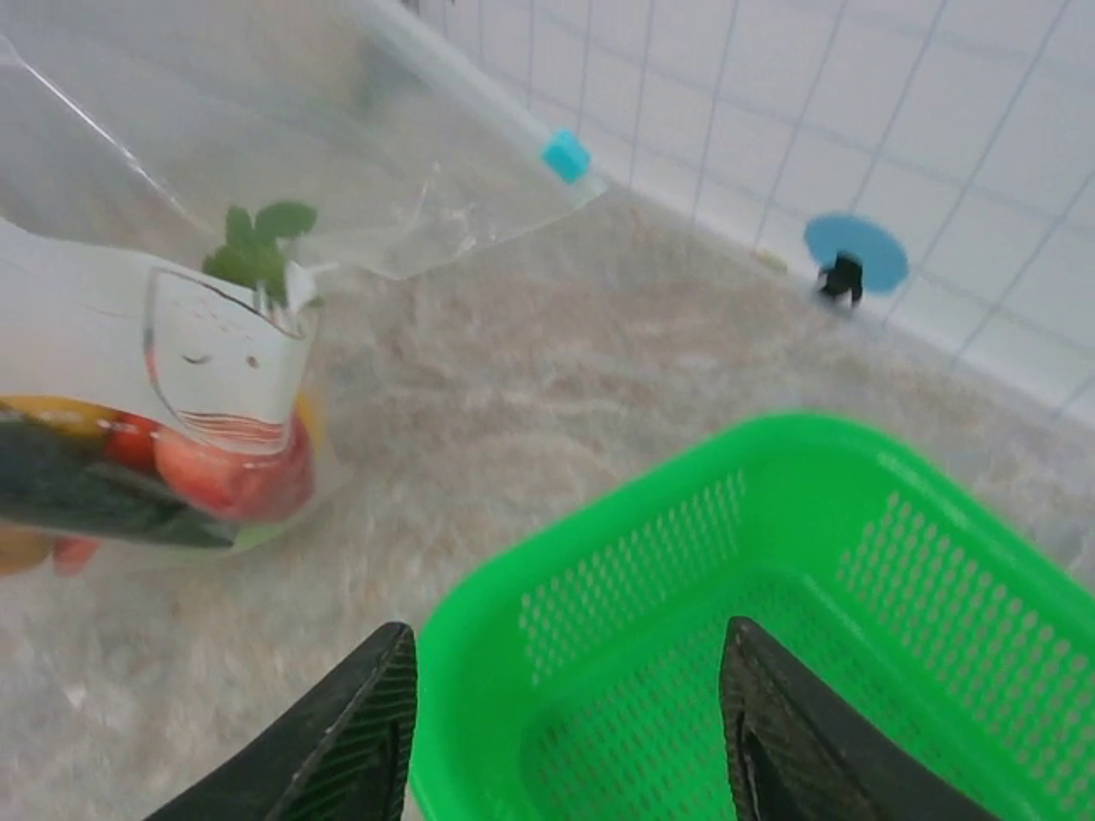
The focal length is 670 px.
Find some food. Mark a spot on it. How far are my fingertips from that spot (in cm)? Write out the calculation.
Where the fingertips would meet: pixel (568, 656), depth ≈ 9.5 cm
Food: pixel (233, 486), depth ≈ 27.4 cm
Forward = object depth - fingertip depth = 27.4 - 9.5 = 17.9 cm
Right of the fingertips ≈ -13.4 cm
Down from the fingertips ≈ -0.4 cm
Total distance = √(forward² + right² + down²) = √(17.9² + (-13.4)² + (-0.4)²) = 22.4 cm
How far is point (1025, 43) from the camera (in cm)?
39.4
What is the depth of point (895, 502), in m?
0.320
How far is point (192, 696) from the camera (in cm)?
33.1
